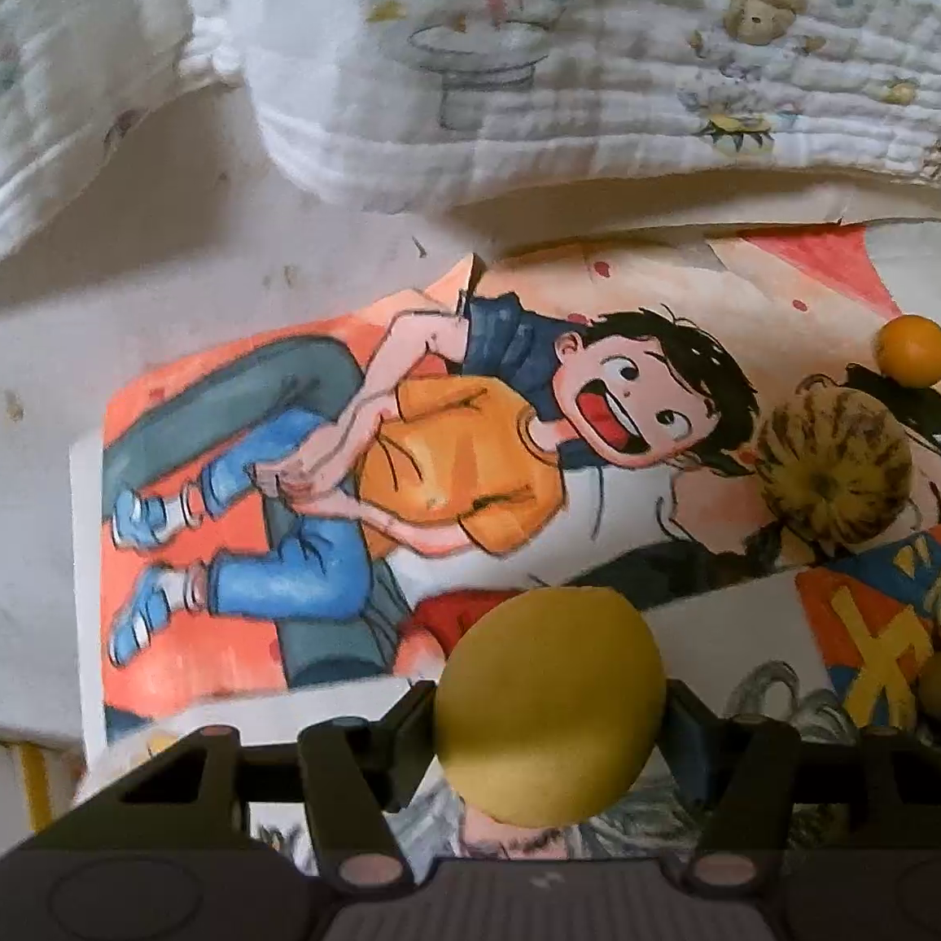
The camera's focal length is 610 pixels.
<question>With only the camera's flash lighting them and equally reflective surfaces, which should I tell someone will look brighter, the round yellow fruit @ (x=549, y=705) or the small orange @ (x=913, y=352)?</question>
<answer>The round yellow fruit.</answer>
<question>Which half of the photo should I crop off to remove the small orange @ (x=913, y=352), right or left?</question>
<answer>Right.</answer>
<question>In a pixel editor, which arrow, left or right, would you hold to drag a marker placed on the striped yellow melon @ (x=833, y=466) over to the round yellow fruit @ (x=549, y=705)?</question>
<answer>Left.</answer>
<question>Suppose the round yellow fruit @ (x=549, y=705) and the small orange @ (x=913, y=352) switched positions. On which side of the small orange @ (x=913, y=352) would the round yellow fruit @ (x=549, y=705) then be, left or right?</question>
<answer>Right.</answer>
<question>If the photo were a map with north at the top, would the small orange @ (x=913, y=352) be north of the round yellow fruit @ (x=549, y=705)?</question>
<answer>Yes.</answer>
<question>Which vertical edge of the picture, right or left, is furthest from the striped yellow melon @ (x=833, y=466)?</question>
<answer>Left.</answer>
